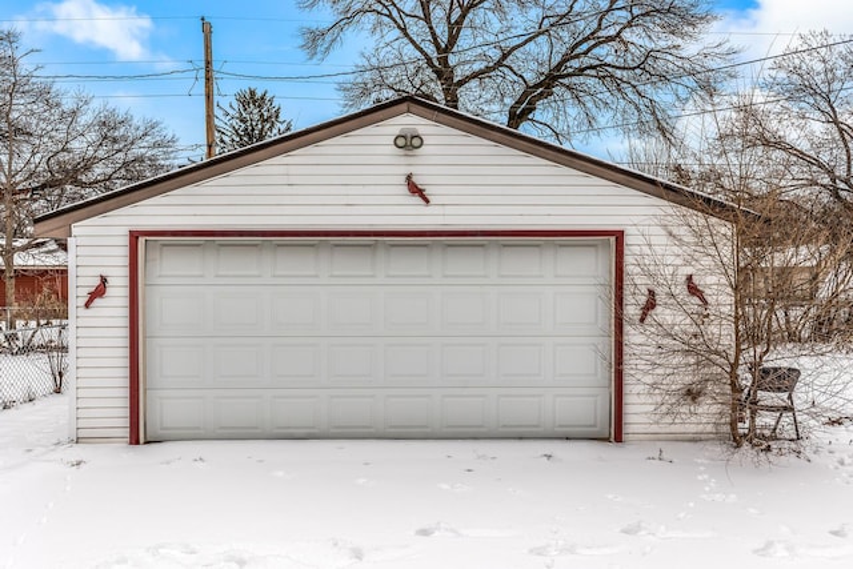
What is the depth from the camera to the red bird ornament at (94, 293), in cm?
637.5
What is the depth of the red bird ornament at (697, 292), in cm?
634.0
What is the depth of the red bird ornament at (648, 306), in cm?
639.5
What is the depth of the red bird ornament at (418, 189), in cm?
643.8
